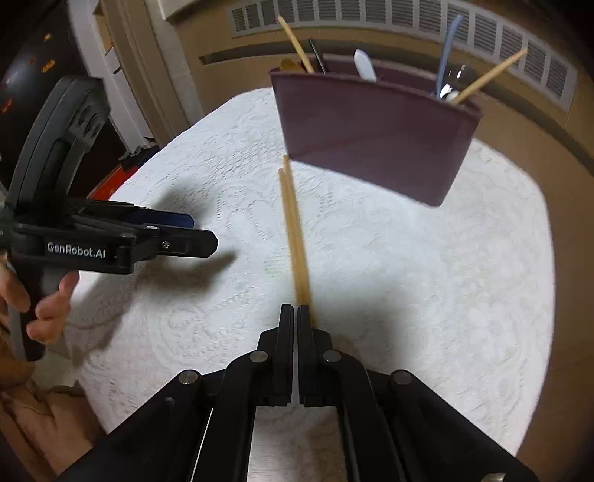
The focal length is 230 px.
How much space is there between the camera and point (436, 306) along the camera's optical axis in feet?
0.467

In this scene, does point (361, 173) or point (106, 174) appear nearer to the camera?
point (361, 173)

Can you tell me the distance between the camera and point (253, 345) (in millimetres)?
146

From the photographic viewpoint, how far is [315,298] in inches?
6.29

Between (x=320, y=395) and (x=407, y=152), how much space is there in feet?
0.594

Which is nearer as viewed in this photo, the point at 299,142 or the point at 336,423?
the point at 336,423

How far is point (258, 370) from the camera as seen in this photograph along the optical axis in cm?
7.0

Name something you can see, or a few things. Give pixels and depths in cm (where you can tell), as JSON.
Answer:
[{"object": "holder", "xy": [374, 137], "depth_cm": 16.6}, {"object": "chopsticks", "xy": [295, 237], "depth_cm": 18.9}, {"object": "vent grille", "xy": [408, 22]}]

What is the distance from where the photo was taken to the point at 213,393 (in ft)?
0.203

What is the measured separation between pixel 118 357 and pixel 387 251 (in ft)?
0.834

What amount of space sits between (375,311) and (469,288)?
85 millimetres

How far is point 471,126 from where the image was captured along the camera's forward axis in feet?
0.366

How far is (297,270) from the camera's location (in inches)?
6.80

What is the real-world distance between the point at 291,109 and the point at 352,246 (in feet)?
0.454

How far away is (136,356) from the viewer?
5.71 inches

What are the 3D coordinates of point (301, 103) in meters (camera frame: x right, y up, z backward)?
(0.005, 0.132, -0.174)

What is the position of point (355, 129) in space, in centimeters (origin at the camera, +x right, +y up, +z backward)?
(5.0, 10.4, -17.0)

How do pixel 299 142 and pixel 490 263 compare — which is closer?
pixel 490 263
